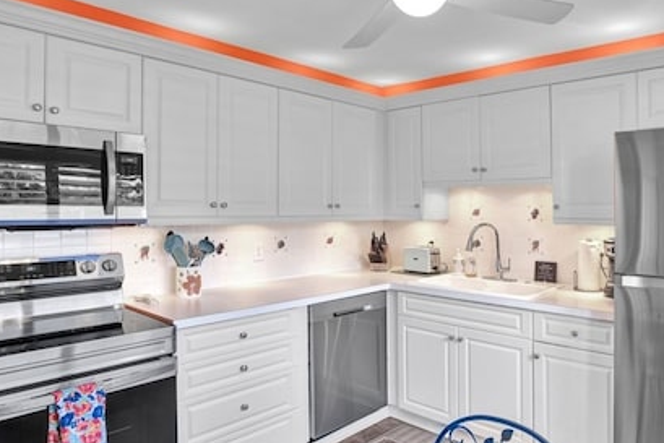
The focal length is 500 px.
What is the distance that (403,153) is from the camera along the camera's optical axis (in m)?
3.73

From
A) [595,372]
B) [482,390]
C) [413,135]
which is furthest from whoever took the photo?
[413,135]

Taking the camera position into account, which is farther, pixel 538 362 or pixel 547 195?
pixel 547 195

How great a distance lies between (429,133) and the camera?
354 centimetres

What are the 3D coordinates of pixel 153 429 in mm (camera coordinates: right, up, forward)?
(-749, -890, 2278)

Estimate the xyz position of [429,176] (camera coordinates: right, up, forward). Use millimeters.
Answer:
(709, 327, 3547)

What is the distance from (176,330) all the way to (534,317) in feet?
5.91

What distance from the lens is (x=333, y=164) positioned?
3542 millimetres

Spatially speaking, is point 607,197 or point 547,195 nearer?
point 607,197

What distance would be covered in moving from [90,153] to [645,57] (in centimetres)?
277

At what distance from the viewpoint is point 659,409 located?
1937 millimetres

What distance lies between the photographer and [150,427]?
7.44 ft

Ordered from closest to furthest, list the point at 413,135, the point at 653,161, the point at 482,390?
the point at 653,161
the point at 482,390
the point at 413,135

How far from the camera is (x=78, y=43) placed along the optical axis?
2.46 metres

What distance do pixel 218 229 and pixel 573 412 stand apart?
7.62 feet

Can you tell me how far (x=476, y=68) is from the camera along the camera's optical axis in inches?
139

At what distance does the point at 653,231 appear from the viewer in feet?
6.49

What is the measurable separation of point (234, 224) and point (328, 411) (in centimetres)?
128

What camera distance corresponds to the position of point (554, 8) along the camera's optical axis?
1.68 m

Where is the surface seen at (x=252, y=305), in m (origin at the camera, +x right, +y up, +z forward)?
(-0.40, -0.44, 2.68)

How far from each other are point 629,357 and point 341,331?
1617 mm

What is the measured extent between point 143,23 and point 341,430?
2.62 meters

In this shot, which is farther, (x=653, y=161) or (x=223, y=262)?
(x=223, y=262)
